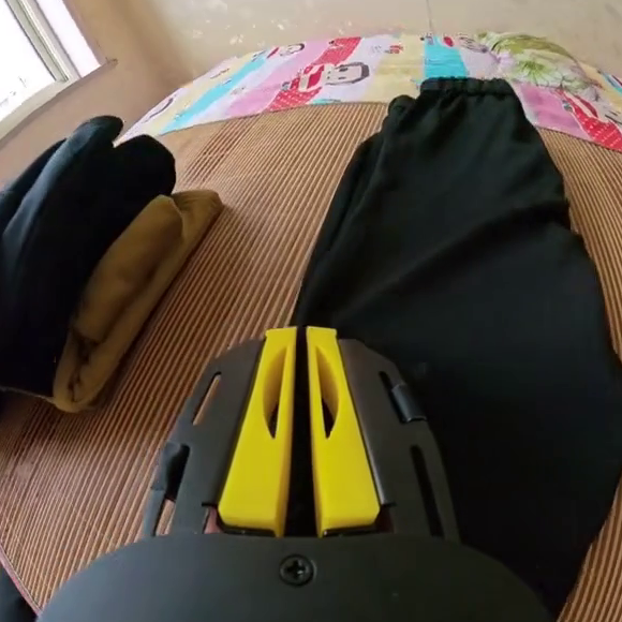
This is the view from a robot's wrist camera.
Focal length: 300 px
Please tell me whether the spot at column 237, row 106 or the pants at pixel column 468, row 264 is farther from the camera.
spot at column 237, row 106
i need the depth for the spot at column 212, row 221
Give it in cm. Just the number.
29.9
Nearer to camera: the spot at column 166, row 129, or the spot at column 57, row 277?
spot at column 57, row 277
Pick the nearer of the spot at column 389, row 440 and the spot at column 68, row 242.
spot at column 389, row 440
